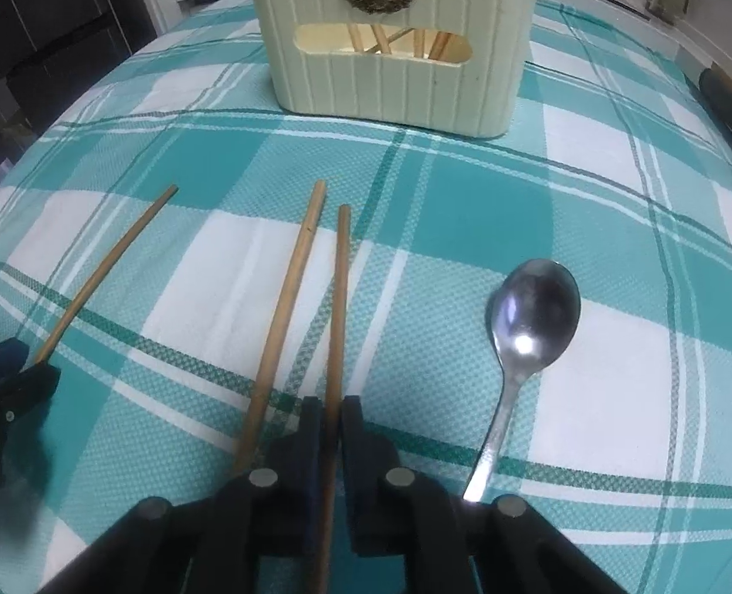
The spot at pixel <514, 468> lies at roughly 110 mm from the camera.
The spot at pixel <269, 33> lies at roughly 165 mm from the camera.
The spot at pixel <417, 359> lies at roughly 131 mm from the camera.
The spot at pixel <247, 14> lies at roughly 373 mm from the camera.
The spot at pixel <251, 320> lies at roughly 140 mm from the camera.
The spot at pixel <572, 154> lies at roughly 194 mm from the camera.
